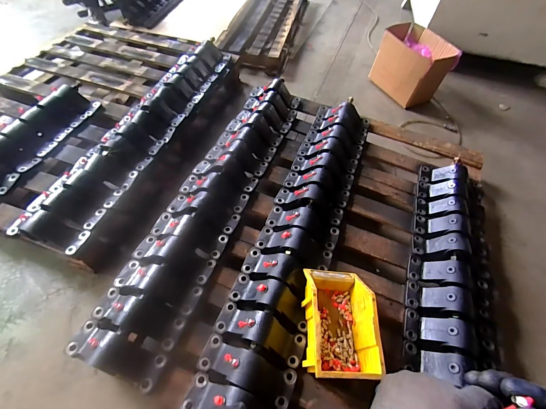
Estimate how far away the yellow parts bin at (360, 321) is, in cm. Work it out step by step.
Edge pixels: (342, 272), (342, 378)
Real size ≈ 25.6 cm
Size in the image = 378 - 272 = 106 px
Focal length ≈ 280 px
Distance = focal length × real size / size in the image = 280 × 25.6 / 106 = 67.6 cm
